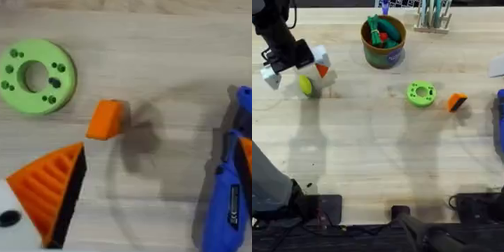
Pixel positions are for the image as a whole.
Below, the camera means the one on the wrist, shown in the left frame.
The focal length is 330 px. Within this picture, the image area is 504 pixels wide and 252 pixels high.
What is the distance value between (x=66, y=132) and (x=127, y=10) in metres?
0.165

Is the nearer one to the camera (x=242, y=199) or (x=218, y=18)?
(x=242, y=199)

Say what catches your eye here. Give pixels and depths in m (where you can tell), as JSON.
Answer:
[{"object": "disc", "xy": [36, 75], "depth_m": 0.407}, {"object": "screwdriver", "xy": [233, 186]}]

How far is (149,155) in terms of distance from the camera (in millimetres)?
397

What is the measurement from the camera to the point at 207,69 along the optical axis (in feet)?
1.268

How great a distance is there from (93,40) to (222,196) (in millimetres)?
237

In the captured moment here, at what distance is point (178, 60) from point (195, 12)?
0.197ft

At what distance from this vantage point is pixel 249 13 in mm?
379

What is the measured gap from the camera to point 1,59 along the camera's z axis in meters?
0.392

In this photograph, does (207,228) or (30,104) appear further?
(30,104)

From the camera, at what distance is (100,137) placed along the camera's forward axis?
0.311 metres

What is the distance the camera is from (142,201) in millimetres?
401

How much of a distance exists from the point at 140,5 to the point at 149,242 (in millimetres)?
291

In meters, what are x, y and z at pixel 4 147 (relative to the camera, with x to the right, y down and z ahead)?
(-0.150, 0.027, 0.416)

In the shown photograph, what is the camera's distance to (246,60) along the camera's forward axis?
381 millimetres

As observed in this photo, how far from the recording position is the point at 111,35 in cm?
39.7

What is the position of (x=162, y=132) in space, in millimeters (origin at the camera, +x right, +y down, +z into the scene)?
(45, 8, 395)
